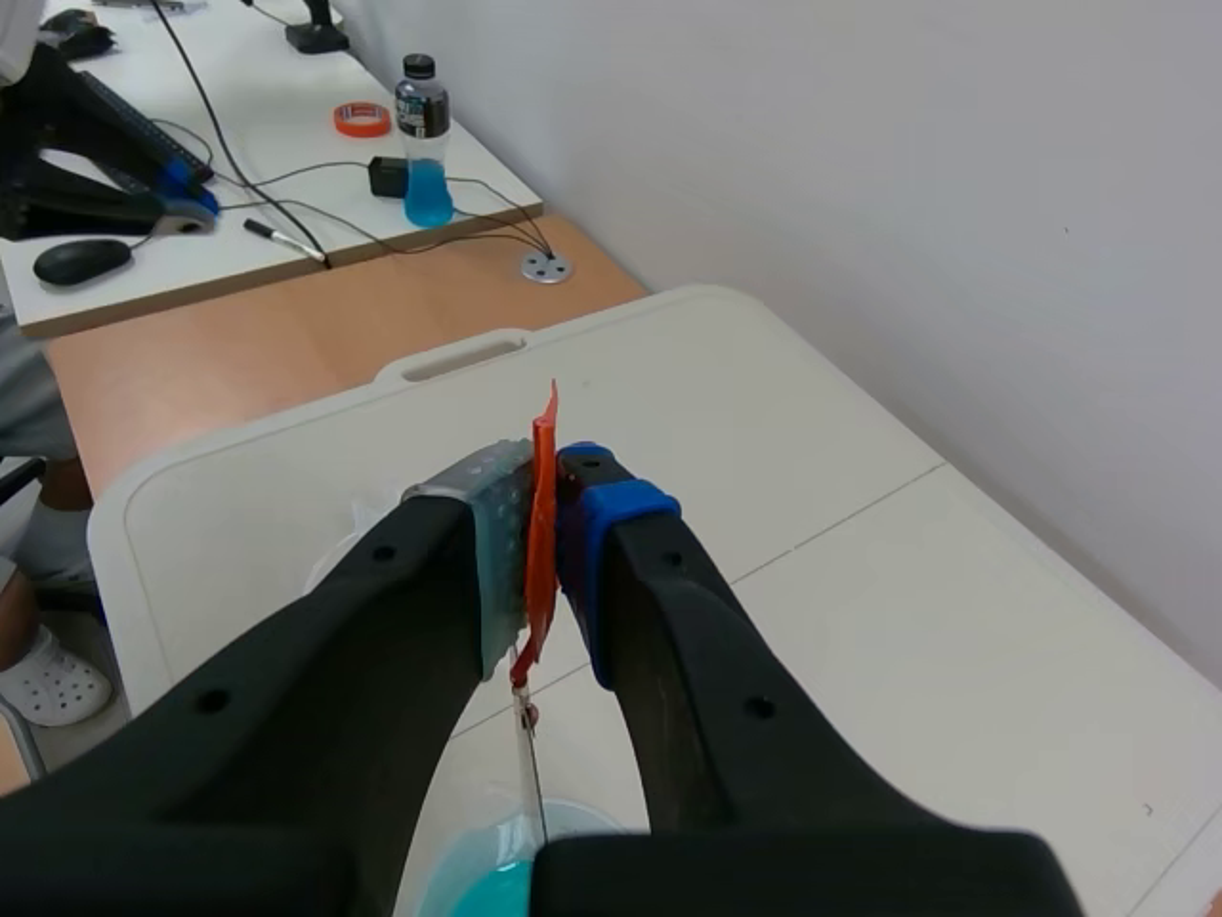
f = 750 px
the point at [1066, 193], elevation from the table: 16.2 cm
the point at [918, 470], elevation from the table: 0.0 cm
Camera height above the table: 39.7 cm
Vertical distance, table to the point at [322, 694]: 32.6 cm
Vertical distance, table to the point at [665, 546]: 32.0 cm
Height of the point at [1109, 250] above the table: 14.2 cm
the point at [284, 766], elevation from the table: 32.7 cm
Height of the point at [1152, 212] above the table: 17.8 cm
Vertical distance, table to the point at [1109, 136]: 20.9 cm
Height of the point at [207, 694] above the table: 33.0 cm
